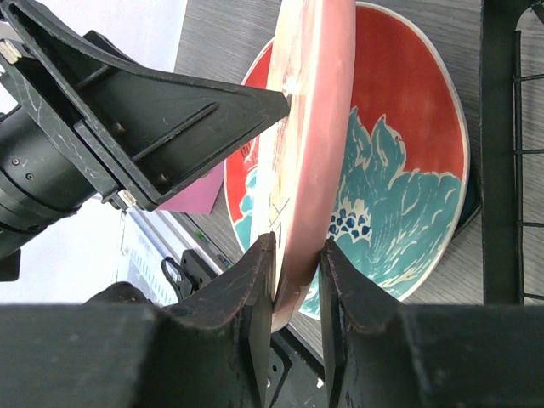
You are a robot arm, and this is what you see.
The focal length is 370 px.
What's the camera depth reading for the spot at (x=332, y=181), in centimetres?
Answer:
11.7
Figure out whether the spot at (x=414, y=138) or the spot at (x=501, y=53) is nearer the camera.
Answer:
spot at (x=501, y=53)
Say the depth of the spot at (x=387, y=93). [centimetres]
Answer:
22.5
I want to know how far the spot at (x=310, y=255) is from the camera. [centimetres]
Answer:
12.6
